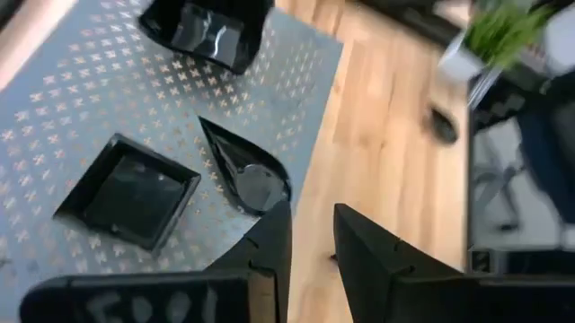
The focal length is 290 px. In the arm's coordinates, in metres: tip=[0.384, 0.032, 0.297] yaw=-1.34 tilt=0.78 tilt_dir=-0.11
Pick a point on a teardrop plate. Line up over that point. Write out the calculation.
Teardrop plate: pixel (243, 170)
Where the gripper would land: (249, 248)
Error right in the picture ~ -0.010 m
Error up in the picture ~ 0.057 m
Picture right, in the arm's axes = (cos(yaw), sin(yaw)) = (cos(-1.34), sin(-1.34)) = (0.229, -0.973)
Picture up, in the arm's axes = (-sin(yaw), cos(yaw)) = (0.973, 0.229)
Move = error right * picture right + error up * picture up = -0.010 * (0.229, -0.973) + 0.057 * (0.973, 0.229) = (0.053, 0.023) m
Target = tip + move = (0.384, 0.032) + (0.053, 0.023) = (0.437, 0.055) m
Distance to move = sqrt(0.053**2 + 0.023**2) = 0.058 m
Lined up to begin with (within 0.02 m)? 0.058 >= 0.02, so no
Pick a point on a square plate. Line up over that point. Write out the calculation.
Square plate: pixel (127, 192)
Where the gripper would land: (249, 248)
Error right in the picture ~ -0.088 m
Error up in the picture ~ 0.030 m
Picture right, in the arm's axes = (cos(yaw), sin(yaw)) = (cos(-1.34), sin(-1.34)) = (0.229, -0.973)
Picture up, in the arm's axes = (-sin(yaw), cos(yaw)) = (0.973, 0.229)
Move = error right * picture right + error up * picture up = -0.088 * (0.229, -0.973) + 0.030 * (0.973, 0.229) = (0.009, 0.092) m
Target = tip + move = (0.384, 0.032) + (0.009, 0.092) = (0.393, 0.124) m
Distance to move = sqrt(0.009**2 + 0.092**2) = 0.092 m
Lined up to begin with (within 0.02 m)? 0.092 >= 0.02, so no
